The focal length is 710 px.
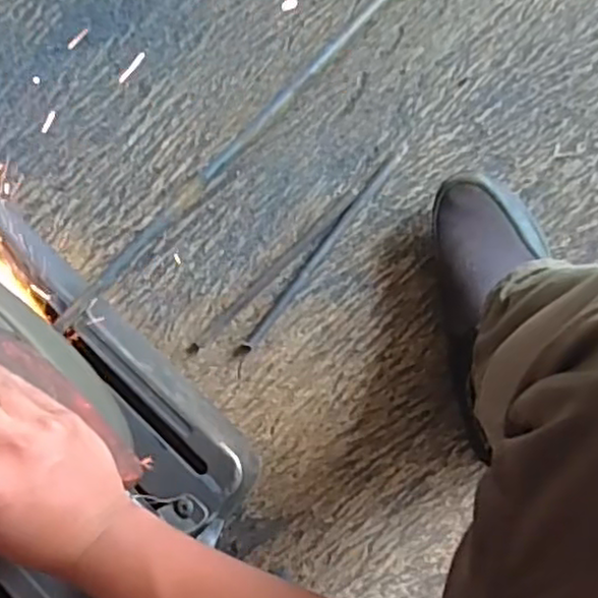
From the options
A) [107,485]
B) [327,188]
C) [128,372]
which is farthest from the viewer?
[327,188]

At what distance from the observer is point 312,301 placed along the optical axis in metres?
0.725

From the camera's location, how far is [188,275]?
749 millimetres

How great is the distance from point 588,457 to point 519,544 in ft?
0.182

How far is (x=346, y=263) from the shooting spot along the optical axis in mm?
726

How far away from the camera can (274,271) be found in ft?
2.417

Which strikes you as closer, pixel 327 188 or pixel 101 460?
pixel 101 460

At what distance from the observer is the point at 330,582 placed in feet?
2.226

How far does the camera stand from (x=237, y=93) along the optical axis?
77.4 cm

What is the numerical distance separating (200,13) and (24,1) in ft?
0.692

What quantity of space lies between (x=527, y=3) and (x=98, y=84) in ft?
1.507

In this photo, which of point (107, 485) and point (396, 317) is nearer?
point (107, 485)

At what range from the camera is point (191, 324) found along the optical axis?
74.1 cm

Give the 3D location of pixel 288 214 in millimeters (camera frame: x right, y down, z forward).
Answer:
(-11, -87, 743)

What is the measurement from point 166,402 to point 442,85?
1.382 ft

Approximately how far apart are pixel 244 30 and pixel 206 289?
28.3 centimetres

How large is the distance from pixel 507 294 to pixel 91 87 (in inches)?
21.07

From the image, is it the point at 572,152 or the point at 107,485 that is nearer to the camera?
the point at 107,485

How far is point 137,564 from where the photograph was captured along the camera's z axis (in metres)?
0.350

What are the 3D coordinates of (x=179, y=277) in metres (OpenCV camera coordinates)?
(-0.127, -0.022, 0.750)

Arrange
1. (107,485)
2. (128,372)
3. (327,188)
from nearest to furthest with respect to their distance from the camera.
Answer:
(107,485)
(128,372)
(327,188)

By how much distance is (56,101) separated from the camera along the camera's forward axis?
0.805 metres

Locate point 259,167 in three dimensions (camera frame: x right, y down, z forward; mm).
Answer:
(-41, -137, 756)
